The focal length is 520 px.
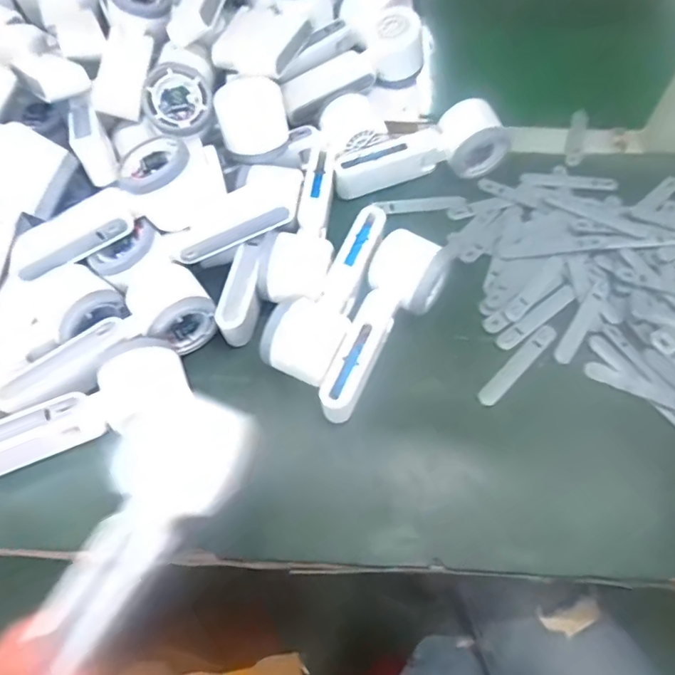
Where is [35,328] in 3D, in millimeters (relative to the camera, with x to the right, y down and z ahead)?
(-239, -7, 414)

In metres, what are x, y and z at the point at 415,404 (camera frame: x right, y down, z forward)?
(0.060, 0.051, 0.402)

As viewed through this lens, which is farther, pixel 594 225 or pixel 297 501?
pixel 594 225

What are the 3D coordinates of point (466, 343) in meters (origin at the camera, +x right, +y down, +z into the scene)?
(0.106, 0.005, 0.431)

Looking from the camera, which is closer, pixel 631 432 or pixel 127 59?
pixel 631 432

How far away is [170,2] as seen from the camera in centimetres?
51.3

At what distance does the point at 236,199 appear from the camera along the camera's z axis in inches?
17.79

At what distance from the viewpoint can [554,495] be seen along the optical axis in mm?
377

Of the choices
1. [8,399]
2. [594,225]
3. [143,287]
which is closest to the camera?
[8,399]

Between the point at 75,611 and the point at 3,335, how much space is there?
259mm

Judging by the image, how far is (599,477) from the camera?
38.1cm

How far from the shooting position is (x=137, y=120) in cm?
47.0

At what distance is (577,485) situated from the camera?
38.0cm

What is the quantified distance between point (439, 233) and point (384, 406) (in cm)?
18.3

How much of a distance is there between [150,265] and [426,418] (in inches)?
9.91

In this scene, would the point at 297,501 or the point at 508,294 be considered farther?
the point at 508,294

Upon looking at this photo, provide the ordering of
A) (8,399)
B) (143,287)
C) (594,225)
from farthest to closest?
1. (594,225)
2. (143,287)
3. (8,399)

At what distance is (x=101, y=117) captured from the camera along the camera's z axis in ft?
1.550

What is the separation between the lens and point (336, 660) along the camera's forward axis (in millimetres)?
786

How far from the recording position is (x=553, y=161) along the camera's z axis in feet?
1.723

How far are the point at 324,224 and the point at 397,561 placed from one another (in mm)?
279

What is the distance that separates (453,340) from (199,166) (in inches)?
10.58
